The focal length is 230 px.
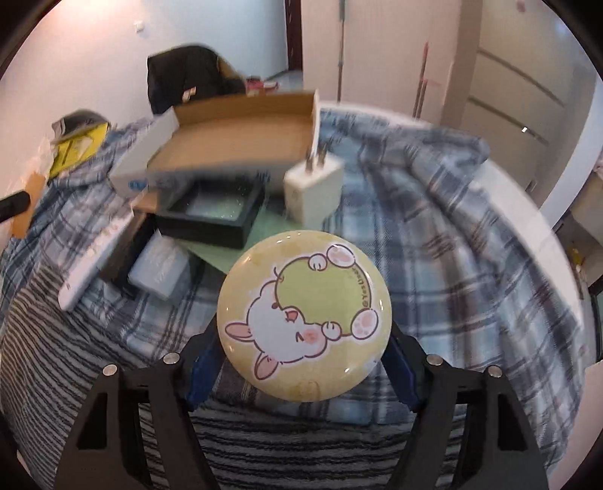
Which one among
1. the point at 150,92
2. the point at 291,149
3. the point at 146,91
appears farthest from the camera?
the point at 146,91

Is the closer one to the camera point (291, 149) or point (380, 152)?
point (380, 152)

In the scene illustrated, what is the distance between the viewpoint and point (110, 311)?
5.32 inches

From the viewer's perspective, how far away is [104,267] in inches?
5.25

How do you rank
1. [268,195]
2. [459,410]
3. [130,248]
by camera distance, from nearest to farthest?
1. [459,410]
2. [130,248]
3. [268,195]

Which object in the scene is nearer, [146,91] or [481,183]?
[481,183]

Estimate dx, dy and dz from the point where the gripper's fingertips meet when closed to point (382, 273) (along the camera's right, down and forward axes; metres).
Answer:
(0.059, -0.021, 0.034)

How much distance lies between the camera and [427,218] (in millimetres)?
171

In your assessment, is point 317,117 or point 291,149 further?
point 291,149

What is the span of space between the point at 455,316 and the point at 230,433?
162 millimetres

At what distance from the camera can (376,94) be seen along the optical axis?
45.33 inches

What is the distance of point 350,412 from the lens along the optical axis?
4.27 inches

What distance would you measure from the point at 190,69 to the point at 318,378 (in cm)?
154.8

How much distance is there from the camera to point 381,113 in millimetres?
341

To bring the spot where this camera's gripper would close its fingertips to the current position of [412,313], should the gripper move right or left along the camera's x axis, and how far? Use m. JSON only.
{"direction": "right", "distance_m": 0.077}

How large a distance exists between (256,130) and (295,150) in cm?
8.0

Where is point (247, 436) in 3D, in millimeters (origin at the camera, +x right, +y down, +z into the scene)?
(-27, 93, 87)

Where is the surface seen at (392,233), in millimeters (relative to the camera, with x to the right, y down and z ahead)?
(77, -15, 183)

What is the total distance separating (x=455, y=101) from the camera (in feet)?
2.668

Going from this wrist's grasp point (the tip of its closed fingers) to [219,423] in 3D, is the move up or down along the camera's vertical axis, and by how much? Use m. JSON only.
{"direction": "down", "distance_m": 0.053}

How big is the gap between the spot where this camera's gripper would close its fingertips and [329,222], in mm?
90

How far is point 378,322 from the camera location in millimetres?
79

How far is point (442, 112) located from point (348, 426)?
1632 millimetres

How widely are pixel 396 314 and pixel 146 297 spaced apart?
190 mm

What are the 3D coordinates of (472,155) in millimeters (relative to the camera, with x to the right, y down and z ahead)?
(215, -120, 213)

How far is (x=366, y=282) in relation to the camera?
85 millimetres

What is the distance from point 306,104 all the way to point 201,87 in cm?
120.8
